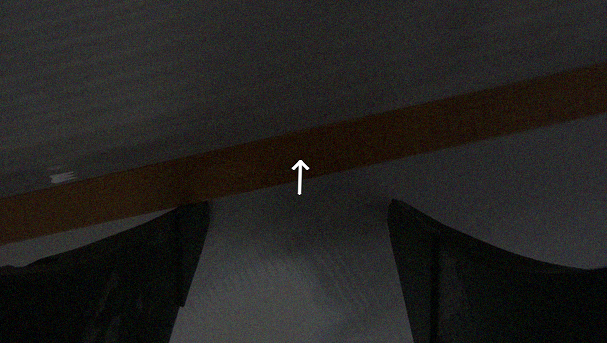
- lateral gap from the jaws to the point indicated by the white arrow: Right: 0.2 cm
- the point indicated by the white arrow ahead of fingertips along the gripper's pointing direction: 1.5 cm
